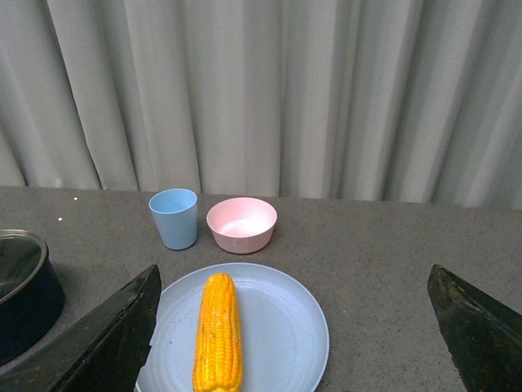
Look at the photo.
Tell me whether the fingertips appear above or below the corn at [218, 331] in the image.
Above.

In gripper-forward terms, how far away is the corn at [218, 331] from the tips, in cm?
15.6 cm.

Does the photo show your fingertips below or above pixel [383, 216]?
Below.

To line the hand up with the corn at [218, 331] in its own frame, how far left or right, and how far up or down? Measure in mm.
55 mm left, then 228 mm down.

